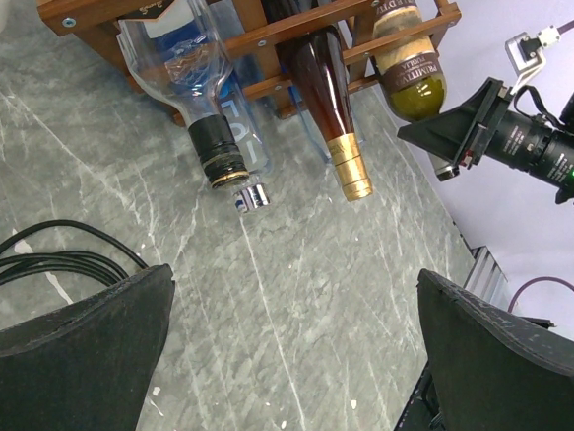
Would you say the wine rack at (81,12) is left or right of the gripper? Left
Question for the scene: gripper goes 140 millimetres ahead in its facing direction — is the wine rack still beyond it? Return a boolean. True
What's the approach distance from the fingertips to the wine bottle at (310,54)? Roughly 303 millimetres
